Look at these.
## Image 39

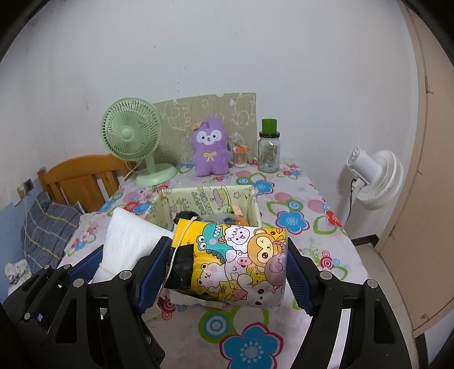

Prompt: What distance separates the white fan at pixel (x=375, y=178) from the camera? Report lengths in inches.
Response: 21.0 inches.

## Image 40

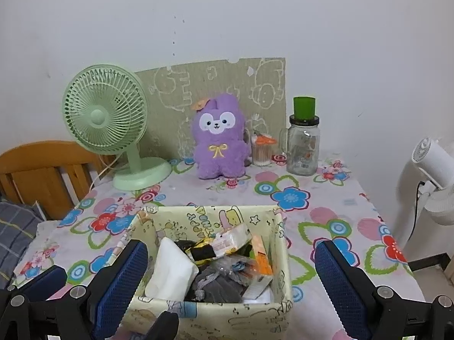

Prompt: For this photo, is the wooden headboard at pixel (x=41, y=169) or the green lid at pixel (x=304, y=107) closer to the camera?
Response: The green lid.

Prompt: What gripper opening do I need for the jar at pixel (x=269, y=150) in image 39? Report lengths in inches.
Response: 3.0 inches.

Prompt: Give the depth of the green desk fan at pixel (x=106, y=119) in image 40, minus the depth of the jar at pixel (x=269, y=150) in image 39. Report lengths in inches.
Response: -5.0 inches.

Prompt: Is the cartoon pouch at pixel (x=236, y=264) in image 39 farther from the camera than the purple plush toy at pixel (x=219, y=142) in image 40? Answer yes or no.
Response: No.

